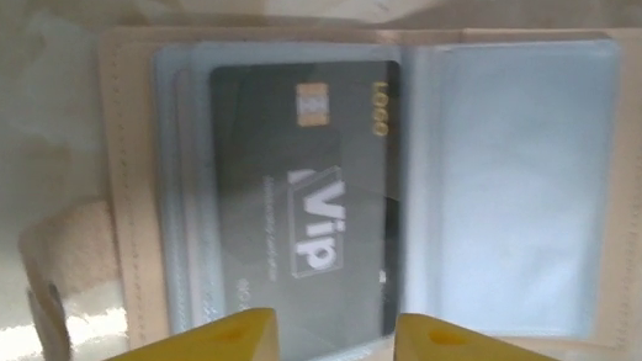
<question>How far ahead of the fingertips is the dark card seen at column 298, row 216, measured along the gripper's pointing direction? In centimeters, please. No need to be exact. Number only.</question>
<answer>5</answer>
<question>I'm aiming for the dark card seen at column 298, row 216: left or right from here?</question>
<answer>left</answer>
